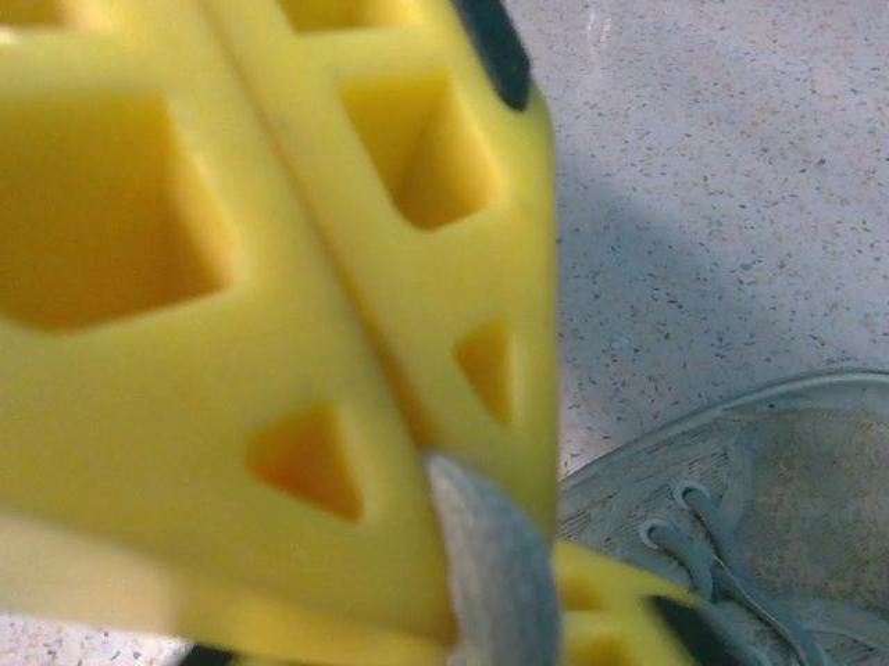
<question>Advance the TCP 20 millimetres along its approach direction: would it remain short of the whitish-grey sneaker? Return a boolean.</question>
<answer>true</answer>
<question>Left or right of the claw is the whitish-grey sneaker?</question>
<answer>right</answer>
